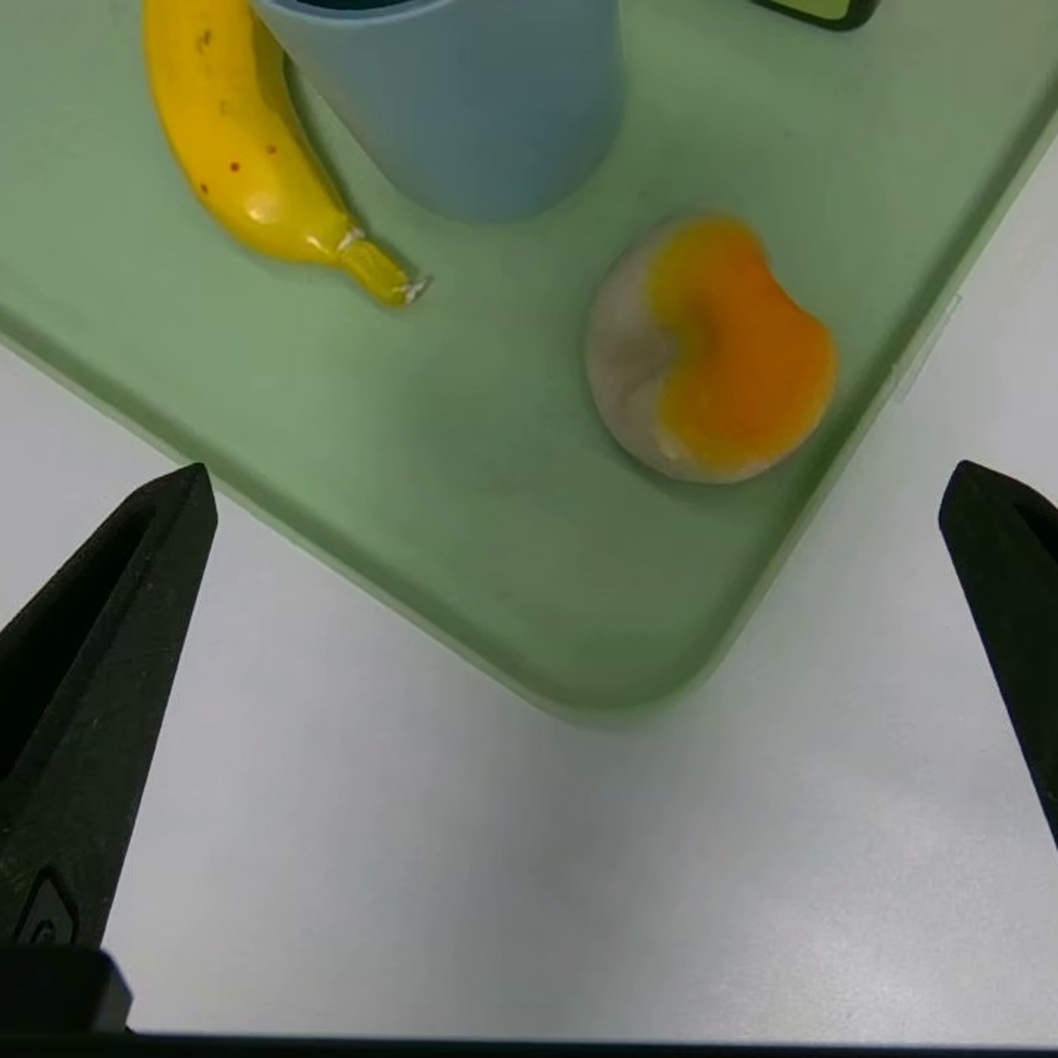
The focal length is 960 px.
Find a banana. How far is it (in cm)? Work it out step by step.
Position in the image: (228, 134)
Opposite edges: (199, 199), (303, 135)
Span in the image = √((303 − 199)² + (199 − 135)²) = 122 px
True span ≈ 3.1 cm
Depth = focal length × true span / span in the image = 960 × 3.1 / 122 = 24.4 cm
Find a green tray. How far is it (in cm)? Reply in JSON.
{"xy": [454, 501], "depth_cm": 25.3}
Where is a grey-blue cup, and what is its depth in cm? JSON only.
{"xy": [454, 103], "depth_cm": 18.4}
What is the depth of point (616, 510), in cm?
24.5
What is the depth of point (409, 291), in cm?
25.2
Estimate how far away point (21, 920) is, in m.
0.07
